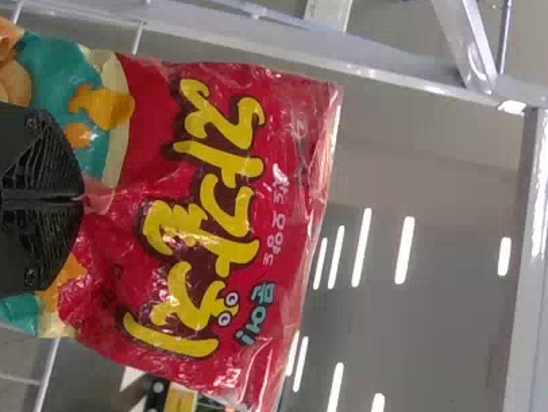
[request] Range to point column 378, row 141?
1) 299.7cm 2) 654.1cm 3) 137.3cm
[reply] 3
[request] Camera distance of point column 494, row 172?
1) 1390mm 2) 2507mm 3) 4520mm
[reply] 1
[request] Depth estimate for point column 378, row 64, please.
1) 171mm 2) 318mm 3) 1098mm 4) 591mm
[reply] 2
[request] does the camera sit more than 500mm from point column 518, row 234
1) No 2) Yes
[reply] 1
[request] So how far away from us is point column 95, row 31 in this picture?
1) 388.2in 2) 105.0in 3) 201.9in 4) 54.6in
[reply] 4
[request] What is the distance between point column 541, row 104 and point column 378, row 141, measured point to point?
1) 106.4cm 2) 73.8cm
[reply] 1
